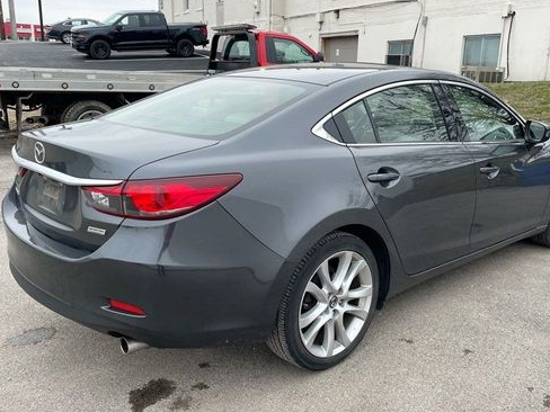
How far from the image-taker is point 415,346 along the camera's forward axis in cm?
312

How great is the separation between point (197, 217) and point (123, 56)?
1894cm

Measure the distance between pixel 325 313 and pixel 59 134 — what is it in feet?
5.27

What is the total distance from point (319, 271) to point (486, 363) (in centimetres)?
106

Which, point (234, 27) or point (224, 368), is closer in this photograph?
point (224, 368)

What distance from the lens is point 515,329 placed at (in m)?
3.30

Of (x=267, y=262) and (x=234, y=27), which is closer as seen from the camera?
(x=267, y=262)

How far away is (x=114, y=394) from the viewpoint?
8.80ft

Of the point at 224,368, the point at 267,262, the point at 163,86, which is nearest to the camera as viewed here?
the point at 267,262

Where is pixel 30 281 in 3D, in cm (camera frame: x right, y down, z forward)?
(-118, 37, 276)

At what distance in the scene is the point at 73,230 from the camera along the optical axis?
98.2 inches

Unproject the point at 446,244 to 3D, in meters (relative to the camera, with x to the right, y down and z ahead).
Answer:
(1.07, 0.24, 3.43)

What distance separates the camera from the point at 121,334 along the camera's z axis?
7.96 feet

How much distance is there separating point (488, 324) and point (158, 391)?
6.51 feet

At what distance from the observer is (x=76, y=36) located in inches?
748

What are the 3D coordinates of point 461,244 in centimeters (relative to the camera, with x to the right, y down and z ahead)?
(120, 25, 356)

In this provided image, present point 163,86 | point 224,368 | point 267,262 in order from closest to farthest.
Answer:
1. point 267,262
2. point 224,368
3. point 163,86

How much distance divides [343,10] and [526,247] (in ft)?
62.4

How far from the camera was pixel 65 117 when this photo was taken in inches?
333

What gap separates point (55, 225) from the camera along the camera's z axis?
8.57ft

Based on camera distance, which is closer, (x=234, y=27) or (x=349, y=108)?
(x=349, y=108)

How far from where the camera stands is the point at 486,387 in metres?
2.71

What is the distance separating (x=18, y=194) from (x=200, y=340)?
141 centimetres
